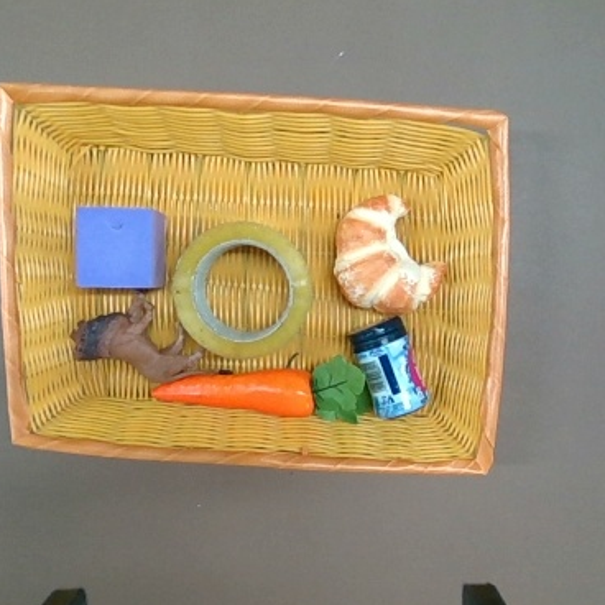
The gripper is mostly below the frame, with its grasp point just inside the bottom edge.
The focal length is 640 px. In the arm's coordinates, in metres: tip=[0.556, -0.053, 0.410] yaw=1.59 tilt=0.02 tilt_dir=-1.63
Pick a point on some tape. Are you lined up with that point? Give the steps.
Tape: pixel (234, 344)
Going straight down, the gripper lands at: (313, 385)
Gap right in the image ≈ -0.064 m
Gap up in the image ≈ 0.035 m
Image right, in the arm's axes = (cos(yaw), sin(yaw)) = (cos(1.59), sin(1.59)) = (-0.019, 1.000)
Image up, in the arm's axes = (-sin(yaw), cos(yaw)) = (-1.000, -0.019)
Move = gap right · image right + gap up · image up = -0.064 · (-0.019, 1.000) + 0.035 · (-1.000, -0.019) = (-0.034, -0.065) m
Goal = tip + move = (0.556, -0.053) + (-0.034, -0.065) = (0.522, -0.118) m
Distance to move = √((-0.034)² + (-0.065)²) = 0.073 m
Lined up (within 0.02 m)? 0.073 ≥ 0.02, so no
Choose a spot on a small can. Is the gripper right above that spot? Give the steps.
Small can: pixel (383, 349)
Going straight down, the gripper lands at: (313, 385)
Gap right in the image ≈ 0.059 m
Gap up in the image ≈ 0.030 m
Image right, in the arm's axes = (cos(yaw), sin(yaw)) = (cos(1.59), sin(1.59)) = (-0.019, 1.000)
Image up, in the arm's axes = (-sin(yaw), cos(yaw)) = (-1.000, -0.019)
Move = gap right · image right + gap up · image up = 0.059 · (-0.019, 1.000) + 0.030 · (-1.000, -0.019) = (-0.031, 0.058) m
Goal = tip + move = (0.556, -0.053) + (-0.031, 0.058) = (0.525, 0.005) m
Distance to move = √((-0.031)² + 0.058²) = 0.066 m
Lined up (within 0.02 m)? 0.066 ≥ 0.02, so no
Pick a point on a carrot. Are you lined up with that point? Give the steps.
Carrot: pixel (280, 393)
Going straight down, the gripper lands at: (313, 385)
Gap right in the image ≈ -0.028 m
Gap up in the image ≈ -0.007 m
Image right, in the arm's axes = (cos(yaw), sin(yaw)) = (cos(1.59), sin(1.59)) = (-0.019, 1.000)
Image up, in the arm's axes = (-sin(yaw), cos(yaw)) = (-1.000, -0.019)
Move = gap right · image right + gap up · image up = -0.028 · (-0.019, 1.000) + (-0.007) · (-1.000, -0.019) = (0.008, -0.028) m
Goal = tip + move = (0.556, -0.053) + (0.008, -0.028) = (0.564, -0.081) m
Distance to move = √(0.008² + (-0.028)²) = 0.029 m
Lined up (within 0.02 m)? 0.029 ≥ 0.02, so no
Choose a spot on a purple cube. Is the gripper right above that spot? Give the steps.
Purple cube: pixel (120, 242)
Going straight down, the gripper lands at: (313, 385)
Gap right in the image ≈ -0.147 m
Gap up in the image ≈ 0.118 m
Image right, in the arm's axes = (cos(yaw), sin(yaw)) = (cos(1.59), sin(1.59)) = (-0.019, 1.000)
Image up, in the arm's axes = (-sin(yaw), cos(yaw)) = (-1.000, -0.019)
Move = gap right · image right + gap up · image up = -0.147 · (-0.019, 1.000) + 0.118 · (-1.000, -0.019) = (-0.115, -0.149) m
Goal = tip + move = (0.556, -0.053) + (-0.115, -0.149) = (0.441, -0.202) m
Distance to move = √((-0.115)² + (-0.149)²) = 0.188 m
Lined up (within 0.02 m)? 0.188 ≥ 0.02, so no
